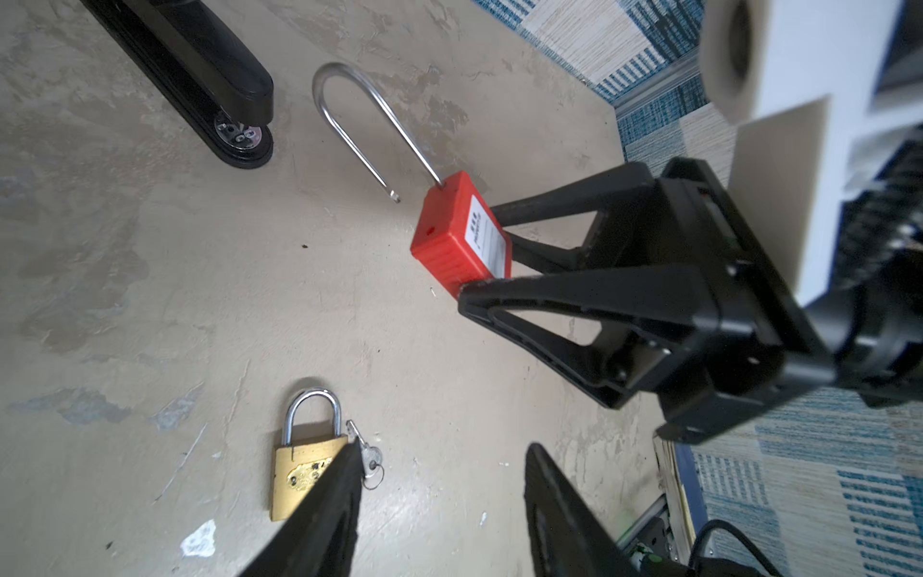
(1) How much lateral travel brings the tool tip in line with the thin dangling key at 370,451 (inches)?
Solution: Left by 2.2 inches.
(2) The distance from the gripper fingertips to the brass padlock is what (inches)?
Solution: About 6.2 inches.
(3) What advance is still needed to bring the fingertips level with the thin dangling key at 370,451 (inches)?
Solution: About 4.3 inches.
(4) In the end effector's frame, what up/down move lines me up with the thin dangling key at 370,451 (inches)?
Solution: Down by 5.5 inches.
